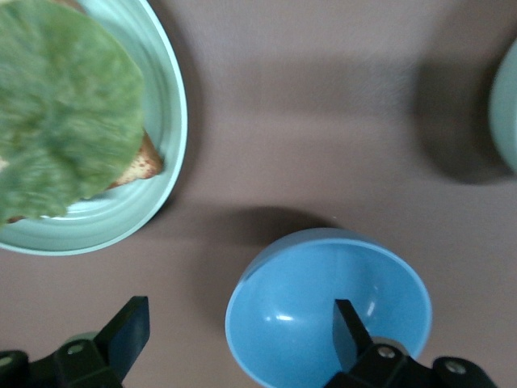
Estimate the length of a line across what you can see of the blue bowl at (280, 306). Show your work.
True size ≈ 13.0 cm
Edge pixels: (226, 335), (417, 275)
Size in pixels = √((417 − 226)² + (335 − 275)²) = 200 px
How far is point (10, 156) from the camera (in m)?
0.190
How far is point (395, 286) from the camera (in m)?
0.224
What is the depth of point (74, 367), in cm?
9.4
